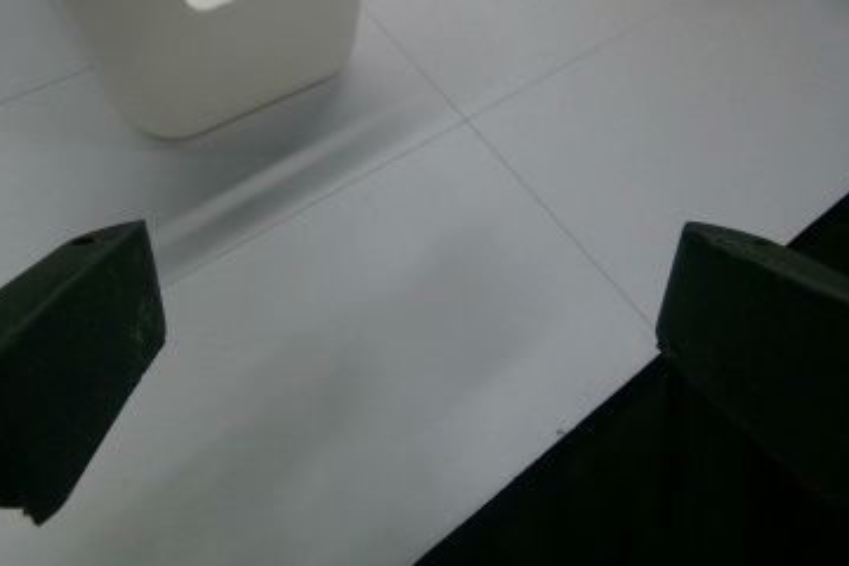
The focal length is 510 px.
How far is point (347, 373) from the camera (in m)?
0.155
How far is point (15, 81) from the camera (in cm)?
18.4
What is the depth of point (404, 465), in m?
0.146
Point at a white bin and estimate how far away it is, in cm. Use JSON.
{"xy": [199, 60], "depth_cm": 15.0}
